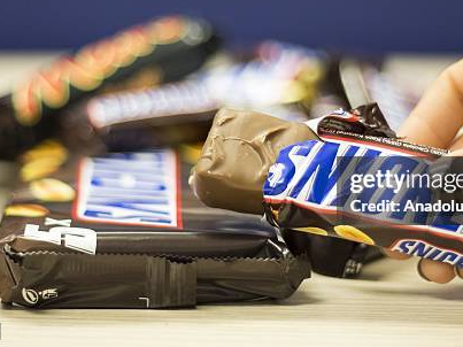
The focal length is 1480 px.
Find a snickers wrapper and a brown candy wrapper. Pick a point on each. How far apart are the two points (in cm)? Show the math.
Snickers wrapper: pixel (415, 208), depth ≈ 47.8 cm
Brown candy wrapper: pixel (130, 238), depth ≈ 49.7 cm
Difference across the image ≈ 9.5 cm
Depth difference = 49.7 − 47.8 = 1.9 cm
Total distance = √(difference across the image² + depth difference²) = √(9.5² + 1.9²) = 9.7 cm
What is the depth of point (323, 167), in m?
0.480
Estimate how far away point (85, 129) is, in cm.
63.2
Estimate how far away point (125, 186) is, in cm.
57.5
